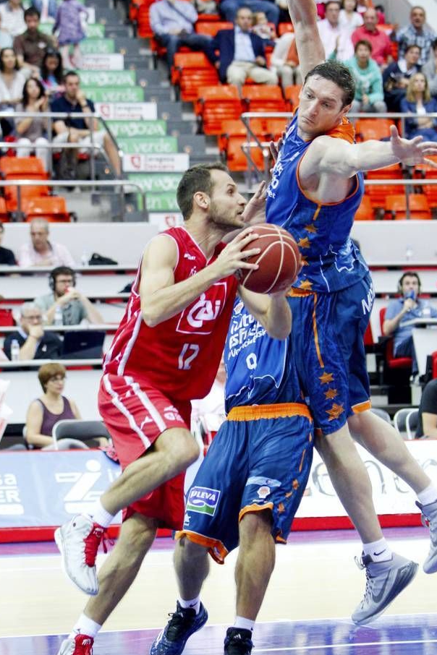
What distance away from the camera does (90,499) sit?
1012 cm

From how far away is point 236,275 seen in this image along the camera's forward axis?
5.05 meters

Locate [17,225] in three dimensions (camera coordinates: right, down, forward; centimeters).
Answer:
(-215, -109, 1427)

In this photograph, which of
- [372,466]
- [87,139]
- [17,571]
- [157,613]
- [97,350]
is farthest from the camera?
[87,139]

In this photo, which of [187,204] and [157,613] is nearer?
[187,204]

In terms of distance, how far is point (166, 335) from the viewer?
5.48 meters

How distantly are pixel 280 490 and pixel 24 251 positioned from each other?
8.80 metres

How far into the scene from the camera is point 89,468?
33.4 ft

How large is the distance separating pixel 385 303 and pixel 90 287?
315 cm

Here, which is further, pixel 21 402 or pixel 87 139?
pixel 87 139

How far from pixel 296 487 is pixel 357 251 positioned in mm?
1214

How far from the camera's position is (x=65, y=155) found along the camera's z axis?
15437mm

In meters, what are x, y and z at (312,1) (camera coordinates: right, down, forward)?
(0.43, -1.49, 6.08)

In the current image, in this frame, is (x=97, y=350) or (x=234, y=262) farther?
(x=97, y=350)

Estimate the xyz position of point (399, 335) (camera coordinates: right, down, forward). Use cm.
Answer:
(181, 8, 1337)

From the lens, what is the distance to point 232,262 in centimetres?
497

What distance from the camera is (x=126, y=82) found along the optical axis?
18194 millimetres

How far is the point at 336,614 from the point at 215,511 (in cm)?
166

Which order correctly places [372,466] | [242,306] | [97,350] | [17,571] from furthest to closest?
[97,350]
[372,466]
[17,571]
[242,306]

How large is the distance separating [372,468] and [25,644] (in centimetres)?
488

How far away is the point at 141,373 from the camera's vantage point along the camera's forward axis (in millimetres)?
5533

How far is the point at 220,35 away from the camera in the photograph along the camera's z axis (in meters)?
17.4

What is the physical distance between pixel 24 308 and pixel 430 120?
6.91 metres
